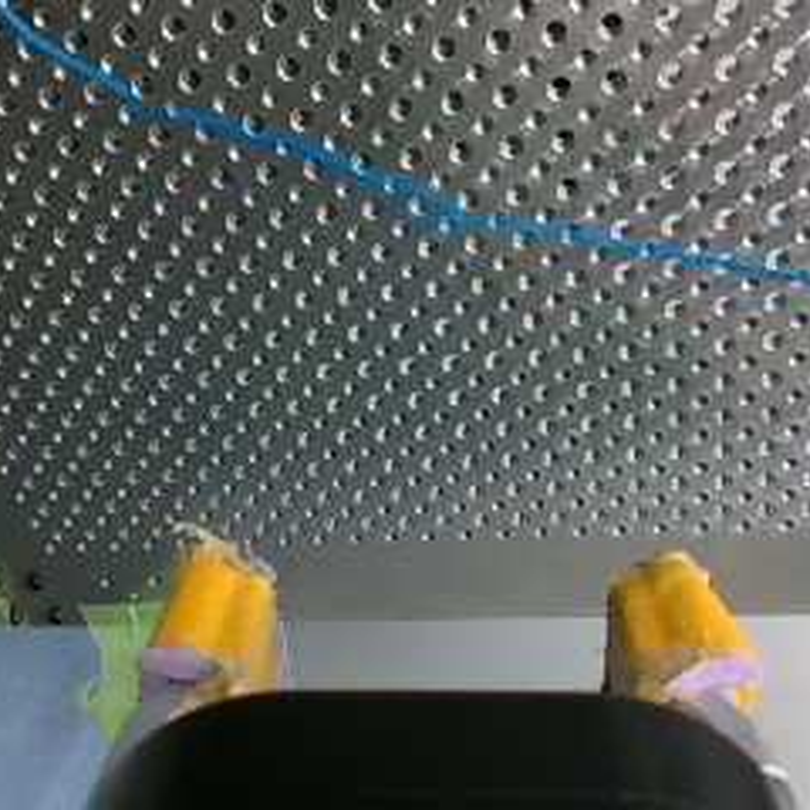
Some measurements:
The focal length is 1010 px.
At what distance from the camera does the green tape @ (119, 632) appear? 62.4 cm
